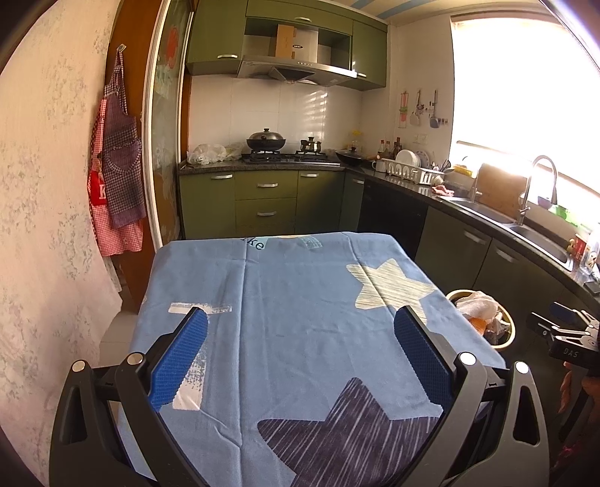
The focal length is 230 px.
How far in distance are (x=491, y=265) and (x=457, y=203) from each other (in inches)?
19.06

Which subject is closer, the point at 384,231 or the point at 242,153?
the point at 384,231

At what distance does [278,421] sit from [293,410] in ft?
0.080

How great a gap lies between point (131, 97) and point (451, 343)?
136.3 centimetres

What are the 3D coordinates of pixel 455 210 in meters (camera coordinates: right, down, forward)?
(0.732, -0.169, 0.885)

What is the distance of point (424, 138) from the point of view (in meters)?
1.526

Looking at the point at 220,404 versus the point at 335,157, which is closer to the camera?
the point at 220,404

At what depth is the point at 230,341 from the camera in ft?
1.039

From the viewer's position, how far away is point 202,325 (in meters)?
0.107

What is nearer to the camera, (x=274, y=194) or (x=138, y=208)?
(x=138, y=208)

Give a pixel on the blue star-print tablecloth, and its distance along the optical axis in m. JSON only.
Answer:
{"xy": [300, 300], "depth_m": 0.420}

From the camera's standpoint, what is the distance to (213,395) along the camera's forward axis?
0.231 metres

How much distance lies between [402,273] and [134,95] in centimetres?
123.9

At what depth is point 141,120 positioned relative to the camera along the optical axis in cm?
69.7

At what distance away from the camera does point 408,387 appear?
24.9 cm

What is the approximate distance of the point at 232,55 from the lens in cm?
121.8

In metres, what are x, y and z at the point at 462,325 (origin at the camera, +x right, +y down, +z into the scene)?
(0.322, 0.154, 0.348)

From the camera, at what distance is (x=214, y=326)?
0.340 meters
